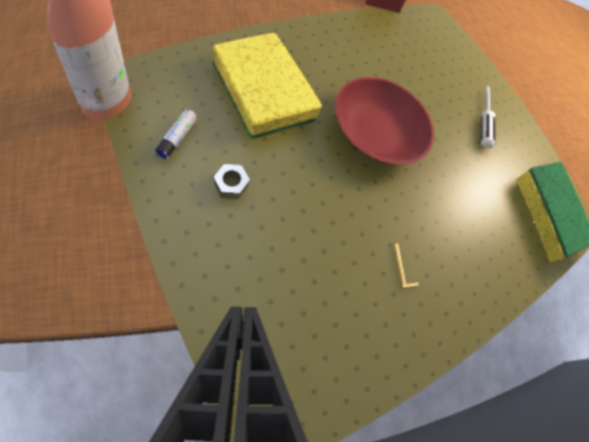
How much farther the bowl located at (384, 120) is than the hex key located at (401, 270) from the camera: 0.059 m.
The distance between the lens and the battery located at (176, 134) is 0.324 m.
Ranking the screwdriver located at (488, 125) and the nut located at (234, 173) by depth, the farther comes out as the screwdriver.
